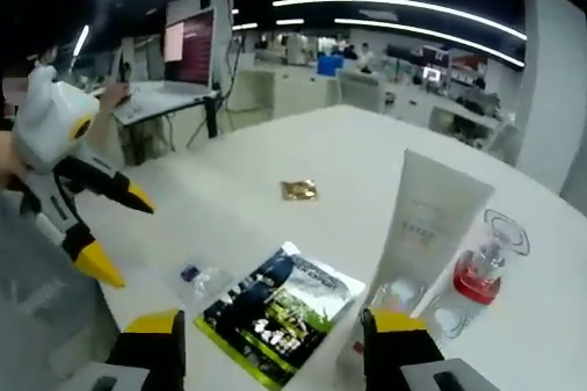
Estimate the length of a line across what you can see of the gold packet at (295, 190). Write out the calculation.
Actual size ~ 6.2 cm
Opposite edges: (282, 190), (316, 190)
Size in the image = 316 - 282 = 34 px
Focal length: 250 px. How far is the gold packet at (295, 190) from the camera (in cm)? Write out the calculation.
Depth = focal length * actual size / size in the image = 250 * 6.2 / 34 = 45.6 cm
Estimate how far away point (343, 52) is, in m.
4.315
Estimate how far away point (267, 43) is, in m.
4.498
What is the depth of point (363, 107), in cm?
182.9
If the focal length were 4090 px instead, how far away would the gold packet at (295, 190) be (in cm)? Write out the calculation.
Depth = focal length * actual size / size in the image = 4090 * 6.2 / 34 = 745.8 cm
